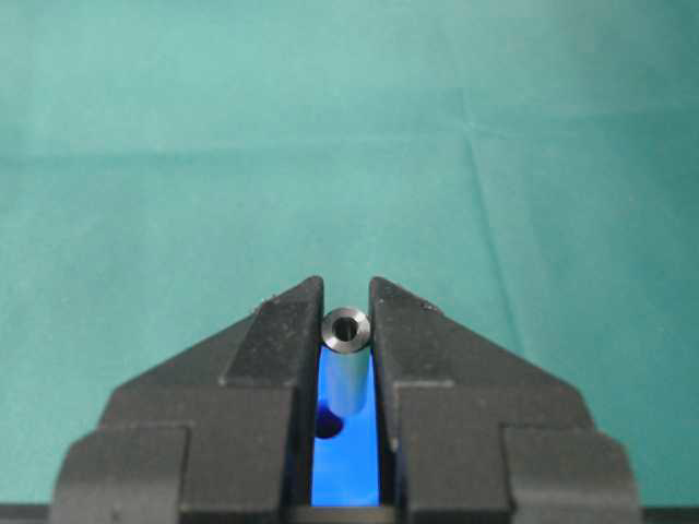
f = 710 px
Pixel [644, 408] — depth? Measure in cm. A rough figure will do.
28 centimeters, roughly.
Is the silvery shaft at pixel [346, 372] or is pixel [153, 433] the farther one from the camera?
It's the silvery shaft at pixel [346, 372].
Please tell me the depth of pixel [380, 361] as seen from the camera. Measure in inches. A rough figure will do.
Around 5 inches.
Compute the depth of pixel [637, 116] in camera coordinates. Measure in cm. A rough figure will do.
That's 36 centimeters.
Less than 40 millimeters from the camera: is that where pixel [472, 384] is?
nope
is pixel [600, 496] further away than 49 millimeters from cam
yep
